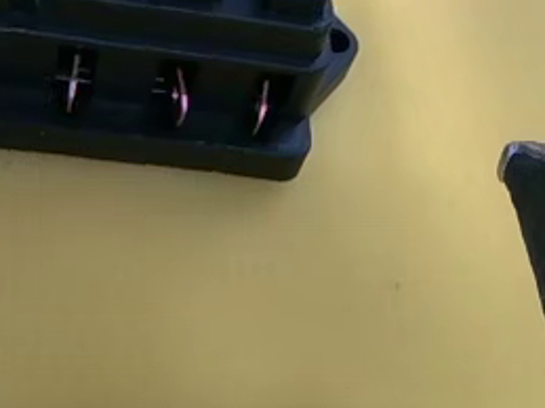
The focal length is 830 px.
is the camera less than 9 cm away from the spot at pixel (390, 177)
Reply YES or NO. -> NO
how much further back is the spot at pixel (497, 93) compared to the spot at pixel (320, 223) -> 2.3 cm
Depth reading at the spot at pixel (219, 383)? -> 11.7 cm
is the camera less than 30 cm away from the spot at pixel (350, 236)
Reply YES or NO. -> YES
Depth to the spot at pixel (316, 392), please. -> 12.0 cm
What's the depth of the spot at pixel (278, 200) in this frame? -> 13.5 cm
Determine the distance from the spot at pixel (350, 236) to the spot at pixel (390, 177). -> 1.4 cm
